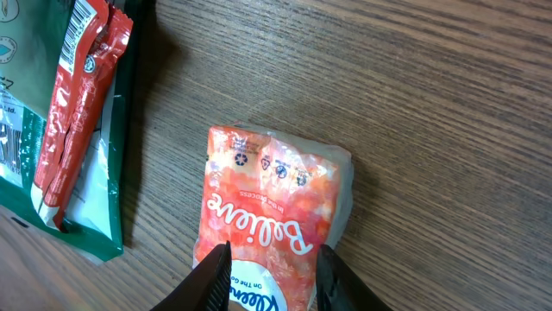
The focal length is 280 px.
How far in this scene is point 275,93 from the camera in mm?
121

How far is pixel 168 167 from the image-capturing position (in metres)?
0.15

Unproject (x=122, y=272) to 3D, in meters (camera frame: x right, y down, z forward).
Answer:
(-0.100, 0.078, 0.184)

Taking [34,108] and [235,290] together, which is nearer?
[235,290]

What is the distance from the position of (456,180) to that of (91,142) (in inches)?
6.74

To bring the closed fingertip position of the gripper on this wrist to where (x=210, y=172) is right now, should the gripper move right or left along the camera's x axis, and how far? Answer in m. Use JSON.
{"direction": "left", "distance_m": 0.024}

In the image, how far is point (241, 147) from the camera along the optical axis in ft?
0.34

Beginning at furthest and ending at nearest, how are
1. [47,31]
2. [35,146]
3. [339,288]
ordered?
1. [35,146]
2. [47,31]
3. [339,288]

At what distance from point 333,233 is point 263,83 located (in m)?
0.07

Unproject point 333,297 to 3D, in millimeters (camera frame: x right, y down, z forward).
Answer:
(15, 36, 71)

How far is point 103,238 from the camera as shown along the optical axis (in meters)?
0.17

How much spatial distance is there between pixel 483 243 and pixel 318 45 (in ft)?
0.32

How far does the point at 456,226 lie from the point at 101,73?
0.16 meters

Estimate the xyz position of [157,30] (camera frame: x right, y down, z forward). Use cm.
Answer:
(-5.8, -6.2, 13.9)

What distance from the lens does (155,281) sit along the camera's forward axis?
0.17 metres

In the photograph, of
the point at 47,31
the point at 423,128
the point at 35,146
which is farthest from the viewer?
the point at 35,146

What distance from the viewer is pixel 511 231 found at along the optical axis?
0.10 metres

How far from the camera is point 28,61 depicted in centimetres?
13.4

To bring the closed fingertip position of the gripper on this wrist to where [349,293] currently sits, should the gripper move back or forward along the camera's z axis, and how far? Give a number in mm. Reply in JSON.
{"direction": "back", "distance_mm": 33}

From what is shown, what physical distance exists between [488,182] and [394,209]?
1.29 inches

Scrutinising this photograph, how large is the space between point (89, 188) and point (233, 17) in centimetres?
12.7

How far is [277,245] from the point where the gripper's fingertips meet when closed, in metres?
0.008

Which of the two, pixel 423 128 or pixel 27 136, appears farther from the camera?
pixel 27 136

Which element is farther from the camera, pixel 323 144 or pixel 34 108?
pixel 34 108

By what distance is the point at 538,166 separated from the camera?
9.0cm

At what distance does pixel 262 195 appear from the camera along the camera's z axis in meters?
0.10

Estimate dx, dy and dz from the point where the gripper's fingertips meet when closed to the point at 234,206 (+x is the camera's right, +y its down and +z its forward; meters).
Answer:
(-0.015, -0.015, 0.012)
